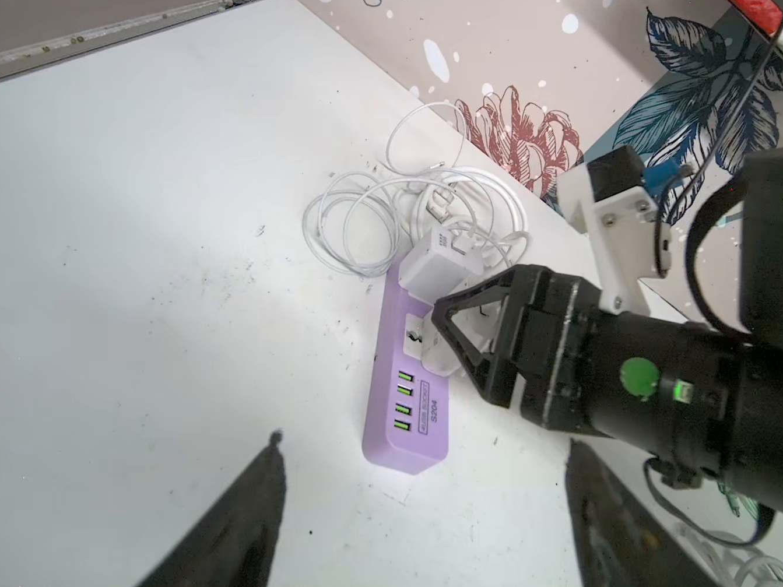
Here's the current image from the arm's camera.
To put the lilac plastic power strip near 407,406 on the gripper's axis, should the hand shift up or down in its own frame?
down
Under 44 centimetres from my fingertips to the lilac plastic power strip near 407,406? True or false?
true
